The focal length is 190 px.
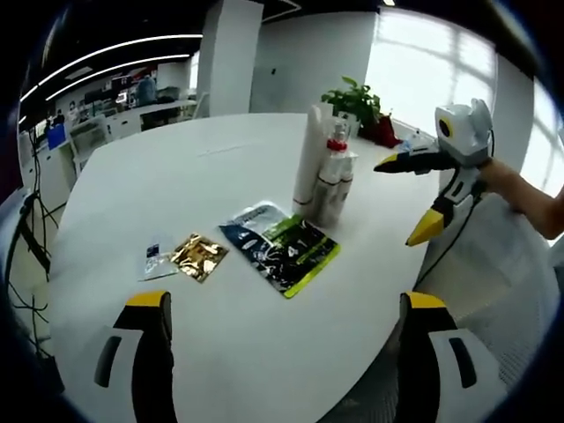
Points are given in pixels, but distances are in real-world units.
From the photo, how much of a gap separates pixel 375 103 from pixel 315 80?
2.02 metres

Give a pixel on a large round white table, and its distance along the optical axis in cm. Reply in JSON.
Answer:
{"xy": [176, 177], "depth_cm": 37.2}

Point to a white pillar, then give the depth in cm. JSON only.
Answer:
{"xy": [232, 55], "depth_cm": 197.5}

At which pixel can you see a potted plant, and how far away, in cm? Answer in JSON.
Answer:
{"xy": [358, 100], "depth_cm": 84.5}

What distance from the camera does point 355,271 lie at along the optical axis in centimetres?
24.0

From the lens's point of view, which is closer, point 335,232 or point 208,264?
point 208,264

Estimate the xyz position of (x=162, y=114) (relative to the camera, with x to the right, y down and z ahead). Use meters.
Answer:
(-2.028, -1.596, 2.271)

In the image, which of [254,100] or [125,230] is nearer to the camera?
[125,230]

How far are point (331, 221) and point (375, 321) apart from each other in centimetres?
17.7

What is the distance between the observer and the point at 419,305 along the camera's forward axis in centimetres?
7.0

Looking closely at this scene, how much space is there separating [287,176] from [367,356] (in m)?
0.39

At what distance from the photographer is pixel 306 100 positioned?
8.655 feet

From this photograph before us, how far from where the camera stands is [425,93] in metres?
1.46

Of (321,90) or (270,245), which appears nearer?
(270,245)

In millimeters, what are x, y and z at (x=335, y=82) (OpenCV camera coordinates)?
(729, -1888, 2197)

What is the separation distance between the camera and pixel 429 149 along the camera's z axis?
20.7 centimetres

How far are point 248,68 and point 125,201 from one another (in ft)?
10.05

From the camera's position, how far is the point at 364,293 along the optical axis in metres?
0.21

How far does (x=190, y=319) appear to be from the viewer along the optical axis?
0.16m

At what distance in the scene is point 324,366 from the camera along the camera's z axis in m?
0.14
